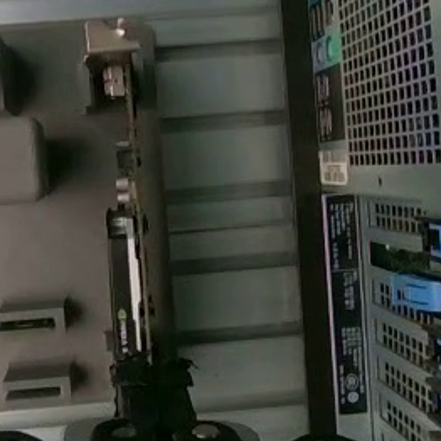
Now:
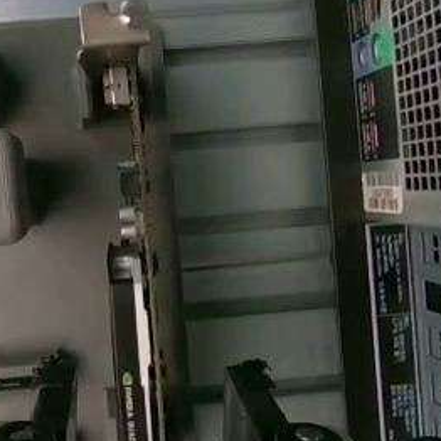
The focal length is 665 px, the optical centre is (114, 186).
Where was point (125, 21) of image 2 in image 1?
[121, 33]
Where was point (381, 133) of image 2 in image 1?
[333, 119]
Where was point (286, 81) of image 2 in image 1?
[257, 74]
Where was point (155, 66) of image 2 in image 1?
[147, 63]
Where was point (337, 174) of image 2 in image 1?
[299, 152]
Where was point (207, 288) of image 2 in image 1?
[191, 249]
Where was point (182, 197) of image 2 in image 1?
[169, 172]
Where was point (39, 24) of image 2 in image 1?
[49, 25]
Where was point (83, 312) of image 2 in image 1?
[86, 267]
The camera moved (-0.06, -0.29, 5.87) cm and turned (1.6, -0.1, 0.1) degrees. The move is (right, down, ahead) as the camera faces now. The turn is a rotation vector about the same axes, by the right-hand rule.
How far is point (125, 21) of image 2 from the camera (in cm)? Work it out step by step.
Match in image 1: (121, 33)
Lens distortion: small
Without the rotation = (121, 33) rotated by (-1.6, 0.1, -0.1) degrees = (122, 52)
Disparity in y = 52 - 21 = 31 px
Pixels from centre = 52 - 186 = -134 px
Depth = (focal length * move down - pixels from centre * move ahead) / disparity = (665 * (-0.29) - (-134) * 5.87) / 31 = (-192.85 - (-786.58)) / 31 = 593.73 / 31 = 19.2 cm
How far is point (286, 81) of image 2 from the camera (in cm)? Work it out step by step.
Match in image 1: (257, 74)
Lens distortion: small
Without the rotation = (257, 74) rotated by (-1.6, 0.1, -0.1) degrees = (257, 93)
Disparity in x = 257 - 286 = -29 px
Pixels from centre = 257 - 114 = 143 px
Depth = (focal length * move right - pixels from centre * move ahead) / disparity = (665 * (-0.06) - 143 * 5.87) / (-29) = (-39.9 - 839.41) / (-29) = -879.31 / (-29) = 30.3 cm
